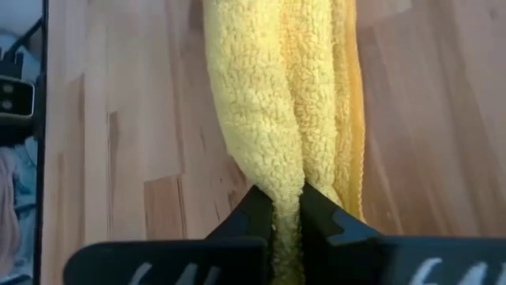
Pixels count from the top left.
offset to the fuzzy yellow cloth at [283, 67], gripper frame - right 0 cm, up 5 cm, forward 1 cm
